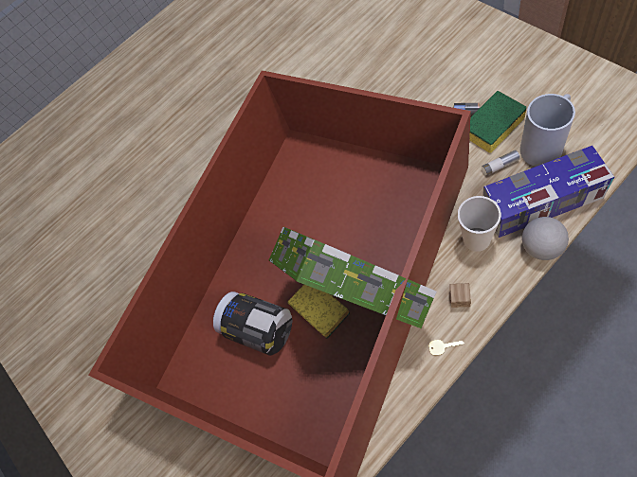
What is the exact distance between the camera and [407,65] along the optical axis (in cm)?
110.0

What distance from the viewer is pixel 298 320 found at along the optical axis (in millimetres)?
910

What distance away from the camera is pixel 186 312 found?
0.940 m

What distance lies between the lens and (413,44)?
3.676ft

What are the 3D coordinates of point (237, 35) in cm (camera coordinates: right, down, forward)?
(-20.0, -50.3, 126.7)

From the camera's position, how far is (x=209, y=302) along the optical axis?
969 millimetres

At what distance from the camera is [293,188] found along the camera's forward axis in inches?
40.62

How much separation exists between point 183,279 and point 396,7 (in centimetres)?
79.8

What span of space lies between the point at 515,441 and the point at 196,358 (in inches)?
44.63

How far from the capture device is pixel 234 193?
97.4 cm

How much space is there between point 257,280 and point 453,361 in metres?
0.387

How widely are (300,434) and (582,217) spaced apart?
2.009 ft

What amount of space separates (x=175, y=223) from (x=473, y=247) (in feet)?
1.668

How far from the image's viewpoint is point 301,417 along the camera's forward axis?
2.745ft

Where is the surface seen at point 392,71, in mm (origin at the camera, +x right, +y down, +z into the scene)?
(163, -368, 1103)

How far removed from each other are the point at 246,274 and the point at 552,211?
1.860ft

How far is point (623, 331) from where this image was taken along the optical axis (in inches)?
63.37

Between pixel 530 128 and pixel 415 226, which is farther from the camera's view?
pixel 415 226

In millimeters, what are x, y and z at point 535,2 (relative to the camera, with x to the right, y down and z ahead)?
(812, -888, 1847)
